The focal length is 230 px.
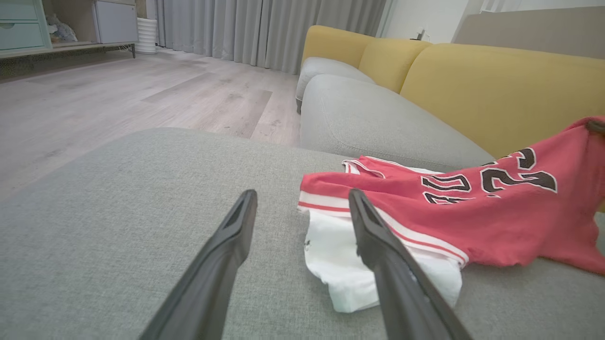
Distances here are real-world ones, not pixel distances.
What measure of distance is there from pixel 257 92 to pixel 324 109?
4.846 feet

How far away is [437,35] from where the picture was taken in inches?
67.81

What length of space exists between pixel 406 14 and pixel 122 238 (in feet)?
9.888

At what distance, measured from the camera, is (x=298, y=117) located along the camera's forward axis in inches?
67.70

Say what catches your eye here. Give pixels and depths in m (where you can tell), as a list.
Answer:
- white sleeve [340, 255]: 0.177 m
- cabinet [28, 28]
- jersey [472, 208]: 0.223 m

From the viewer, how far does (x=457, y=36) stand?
4.992ft

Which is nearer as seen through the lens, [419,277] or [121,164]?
[419,277]

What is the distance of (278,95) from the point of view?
6.997 ft

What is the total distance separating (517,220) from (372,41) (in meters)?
2.569

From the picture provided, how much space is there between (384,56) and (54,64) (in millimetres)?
2595

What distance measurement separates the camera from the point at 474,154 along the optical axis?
2.116 ft

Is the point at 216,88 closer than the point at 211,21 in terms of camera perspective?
Yes

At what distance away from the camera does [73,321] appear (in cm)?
12.6

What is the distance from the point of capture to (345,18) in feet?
10.112

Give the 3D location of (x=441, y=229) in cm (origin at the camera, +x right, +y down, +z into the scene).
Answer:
(13.3, 4.7, 21.9)

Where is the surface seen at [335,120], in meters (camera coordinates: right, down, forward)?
(0.095, -0.176, 0.672)

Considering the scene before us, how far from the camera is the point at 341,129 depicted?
62.0cm

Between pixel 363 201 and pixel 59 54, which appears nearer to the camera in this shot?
pixel 363 201
